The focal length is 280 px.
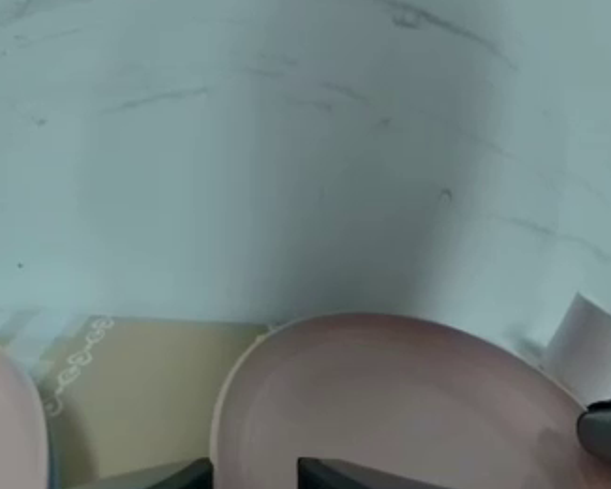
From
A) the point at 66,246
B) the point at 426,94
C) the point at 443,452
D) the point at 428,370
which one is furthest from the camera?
the point at 426,94

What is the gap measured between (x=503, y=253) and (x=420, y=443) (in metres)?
0.234

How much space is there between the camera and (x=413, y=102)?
0.769 feet

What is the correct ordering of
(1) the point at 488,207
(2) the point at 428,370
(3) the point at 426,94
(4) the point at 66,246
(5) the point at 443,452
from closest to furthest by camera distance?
(5) the point at 443,452 → (2) the point at 428,370 → (4) the point at 66,246 → (3) the point at 426,94 → (1) the point at 488,207

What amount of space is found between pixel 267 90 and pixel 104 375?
0.773 feet

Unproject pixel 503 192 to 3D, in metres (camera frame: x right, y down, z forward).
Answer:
(0.196, -0.061, 0.270)

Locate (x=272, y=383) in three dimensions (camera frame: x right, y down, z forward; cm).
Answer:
(-1.5, 6.9, 13.0)

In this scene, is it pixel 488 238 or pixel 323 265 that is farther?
pixel 488 238

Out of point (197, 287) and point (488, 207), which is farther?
point (488, 207)

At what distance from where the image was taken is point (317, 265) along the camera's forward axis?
248mm

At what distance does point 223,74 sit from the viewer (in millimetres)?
202

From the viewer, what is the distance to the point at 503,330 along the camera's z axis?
0.312 m

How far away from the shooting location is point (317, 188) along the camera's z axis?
0.234 m

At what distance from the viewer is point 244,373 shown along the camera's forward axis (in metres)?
0.124

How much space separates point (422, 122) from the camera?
0.240 m

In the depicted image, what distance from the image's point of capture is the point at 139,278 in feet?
0.715

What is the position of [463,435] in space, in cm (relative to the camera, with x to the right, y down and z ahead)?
(10.5, 11.1, 14.3)

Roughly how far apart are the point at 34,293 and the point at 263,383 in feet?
0.816

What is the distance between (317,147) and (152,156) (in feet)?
0.413

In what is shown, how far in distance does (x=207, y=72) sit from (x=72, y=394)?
0.243 m

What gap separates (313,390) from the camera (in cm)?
13.8

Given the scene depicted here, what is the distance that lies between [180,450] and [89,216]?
199mm
